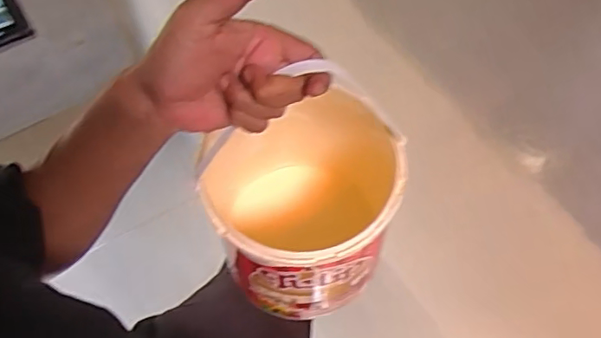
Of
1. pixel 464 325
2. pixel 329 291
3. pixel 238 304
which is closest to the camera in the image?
pixel 329 291

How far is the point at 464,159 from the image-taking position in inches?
30.20

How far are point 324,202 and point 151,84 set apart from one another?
34.7 centimetres

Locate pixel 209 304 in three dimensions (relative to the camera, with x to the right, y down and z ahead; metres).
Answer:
(-0.113, 0.167, 0.676)

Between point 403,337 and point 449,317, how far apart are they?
12.4cm

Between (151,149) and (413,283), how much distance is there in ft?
2.832

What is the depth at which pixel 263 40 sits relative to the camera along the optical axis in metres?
0.377

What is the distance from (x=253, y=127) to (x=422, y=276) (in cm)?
83.3

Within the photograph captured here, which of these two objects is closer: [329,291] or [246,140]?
[329,291]

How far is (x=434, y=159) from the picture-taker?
83.5cm

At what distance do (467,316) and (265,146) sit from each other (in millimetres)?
710

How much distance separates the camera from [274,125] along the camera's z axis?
0.584m

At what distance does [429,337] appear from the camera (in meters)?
1.168

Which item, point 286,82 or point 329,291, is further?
point 329,291

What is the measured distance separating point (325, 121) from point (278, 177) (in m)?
0.098

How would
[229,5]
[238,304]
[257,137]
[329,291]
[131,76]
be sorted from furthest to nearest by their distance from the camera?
1. [238,304]
2. [257,137]
3. [329,291]
4. [131,76]
5. [229,5]

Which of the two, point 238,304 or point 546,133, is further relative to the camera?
point 238,304

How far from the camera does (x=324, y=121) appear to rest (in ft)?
1.889

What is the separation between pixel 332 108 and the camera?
1.854 feet

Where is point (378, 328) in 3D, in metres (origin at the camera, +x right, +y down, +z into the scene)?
(0.172, 0.350, 1.206)

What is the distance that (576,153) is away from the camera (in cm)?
56.3

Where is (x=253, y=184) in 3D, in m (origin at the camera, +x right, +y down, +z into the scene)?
(-0.054, 0.017, 0.631)

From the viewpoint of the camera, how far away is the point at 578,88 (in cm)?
52.2
